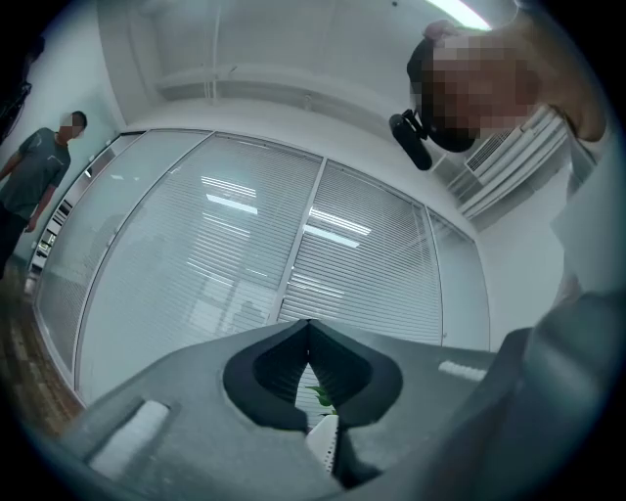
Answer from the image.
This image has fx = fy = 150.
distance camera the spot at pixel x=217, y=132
104.0 centimetres.
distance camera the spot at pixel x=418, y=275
89.1 centimetres.
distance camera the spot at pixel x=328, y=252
79.4 centimetres.
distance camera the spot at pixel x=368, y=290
75.8 centimetres.
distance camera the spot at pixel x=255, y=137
108.8 centimetres.
